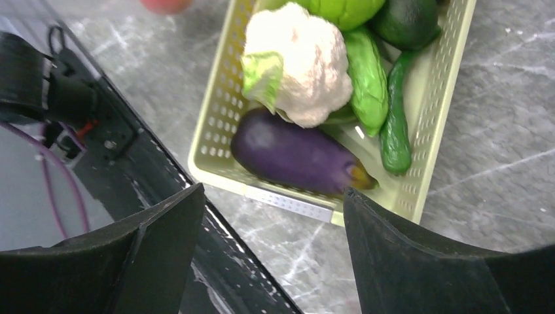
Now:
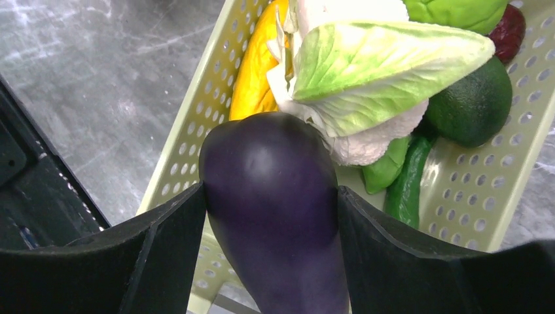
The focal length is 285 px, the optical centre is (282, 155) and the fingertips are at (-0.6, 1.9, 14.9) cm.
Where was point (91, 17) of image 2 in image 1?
[163, 34]
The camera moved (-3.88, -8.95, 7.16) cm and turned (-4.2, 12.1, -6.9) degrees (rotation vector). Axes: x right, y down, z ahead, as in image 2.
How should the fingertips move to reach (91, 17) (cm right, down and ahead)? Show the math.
Match in image 1: (163, 34)
Lens distortion: small
Without the rotation = (163, 34) rotated by (4.2, -12.1, 6.9) degrees = (98, -28)
Parallax in y = -28 − 17 = -45 px
Pixels from centre = -28 − 155 = -183 px
Depth = (focal length × move down − pixels from centre × move ahead) ÷ parallax = (285 × (-8.95) − (-183) × 7.16) ÷ (-45) = (-2550.75 − (-1310.28)) ÷ (-45) = -1240.47 ÷ (-45) = 27.6 cm
Right of the camera ≈ -18.8 cm
Down from the camera ≈ -13.5 cm
Offset = (right, down, depth) − fingertips = (-18.8, -13.5, 27.6) − (-0.6, 1.9, 14.9) = (-18.2, -15.4, 12.7) cm
Between the fingers? no
